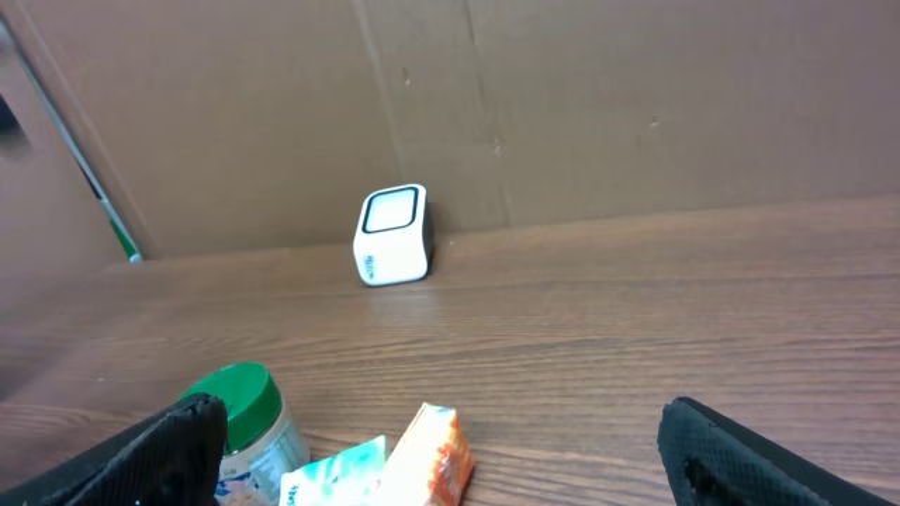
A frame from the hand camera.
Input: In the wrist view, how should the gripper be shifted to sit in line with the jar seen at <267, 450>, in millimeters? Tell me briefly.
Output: Correction is 112 millimeters to the left and 159 millimeters down.
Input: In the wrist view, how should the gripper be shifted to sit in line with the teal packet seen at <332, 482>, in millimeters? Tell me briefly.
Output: Correction is 71 millimeters to the left and 175 millimeters down.
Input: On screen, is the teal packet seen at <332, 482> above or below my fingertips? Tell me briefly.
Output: In the camera image, the teal packet seen at <332, 482> is below the fingertips.
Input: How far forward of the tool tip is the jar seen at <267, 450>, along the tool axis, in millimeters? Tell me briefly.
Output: 133 millimeters.
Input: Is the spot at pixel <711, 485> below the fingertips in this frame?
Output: Yes.
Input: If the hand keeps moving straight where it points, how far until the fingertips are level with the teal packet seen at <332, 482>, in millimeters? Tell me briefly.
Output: Roughly 123 millimeters ahead of the tips.
